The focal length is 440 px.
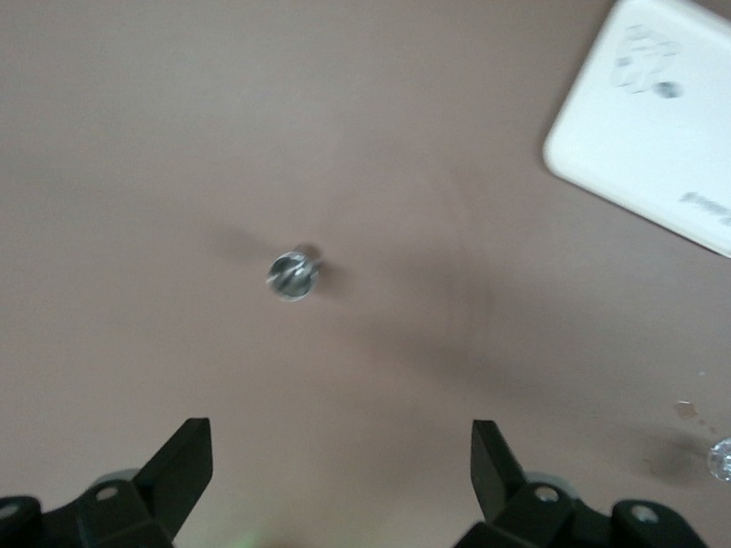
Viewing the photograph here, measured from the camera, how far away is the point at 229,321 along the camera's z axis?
1.911 feet

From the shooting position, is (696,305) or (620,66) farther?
(696,305)

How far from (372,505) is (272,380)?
0.785 feet

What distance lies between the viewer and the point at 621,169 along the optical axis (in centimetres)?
53.7

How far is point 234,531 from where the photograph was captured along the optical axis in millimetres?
651

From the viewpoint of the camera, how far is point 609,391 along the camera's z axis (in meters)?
0.604

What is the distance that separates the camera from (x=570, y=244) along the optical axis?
0.560 metres

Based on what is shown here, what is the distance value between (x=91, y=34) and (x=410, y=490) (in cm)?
71.2

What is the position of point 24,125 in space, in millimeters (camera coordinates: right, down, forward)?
(-415, -186, 529)

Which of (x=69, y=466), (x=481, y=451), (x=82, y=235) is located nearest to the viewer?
(x=481, y=451)

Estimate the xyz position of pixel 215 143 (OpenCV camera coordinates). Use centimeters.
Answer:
(-18.6, -16.4, 53.4)

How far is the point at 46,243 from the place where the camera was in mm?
560

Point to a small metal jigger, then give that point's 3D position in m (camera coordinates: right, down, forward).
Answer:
[295, 275], at (-0.076, -0.003, 0.456)

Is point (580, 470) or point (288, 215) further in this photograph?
point (580, 470)

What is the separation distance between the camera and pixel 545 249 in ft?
1.842

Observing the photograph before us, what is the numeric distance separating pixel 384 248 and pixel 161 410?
1.250ft

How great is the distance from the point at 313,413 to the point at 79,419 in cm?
32.8

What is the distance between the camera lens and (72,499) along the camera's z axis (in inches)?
25.16
